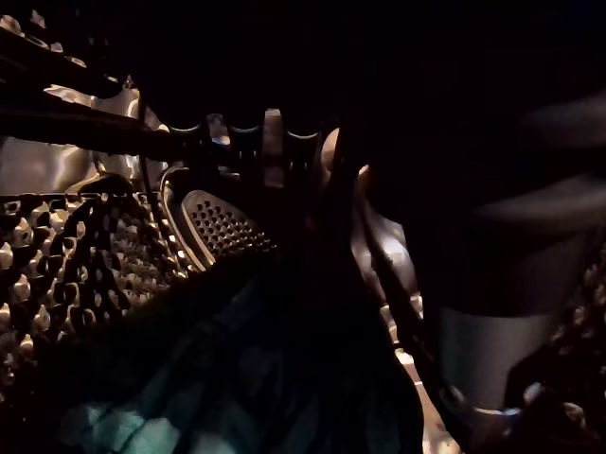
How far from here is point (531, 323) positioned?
5.26 inches

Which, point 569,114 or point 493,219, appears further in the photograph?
point 493,219

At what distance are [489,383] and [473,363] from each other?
0.048 feet

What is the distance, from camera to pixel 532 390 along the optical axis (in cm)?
15.3

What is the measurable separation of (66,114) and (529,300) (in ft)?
0.57

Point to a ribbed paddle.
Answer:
(222, 227)

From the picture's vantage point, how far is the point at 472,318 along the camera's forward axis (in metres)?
0.14

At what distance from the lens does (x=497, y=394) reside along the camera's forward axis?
0.15 meters

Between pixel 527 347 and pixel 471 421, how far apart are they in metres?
0.06

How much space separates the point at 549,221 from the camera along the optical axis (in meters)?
0.10

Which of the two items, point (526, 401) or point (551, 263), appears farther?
point (526, 401)

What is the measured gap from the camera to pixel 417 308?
0.17 metres

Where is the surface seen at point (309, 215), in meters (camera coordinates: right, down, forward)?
(-0.001, -0.007, 0.103)

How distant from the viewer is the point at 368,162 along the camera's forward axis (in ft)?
0.20

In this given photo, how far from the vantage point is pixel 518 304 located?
5.09 inches

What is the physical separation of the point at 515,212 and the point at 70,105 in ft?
0.44

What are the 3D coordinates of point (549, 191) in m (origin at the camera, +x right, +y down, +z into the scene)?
(0.081, -0.015, 0.097)
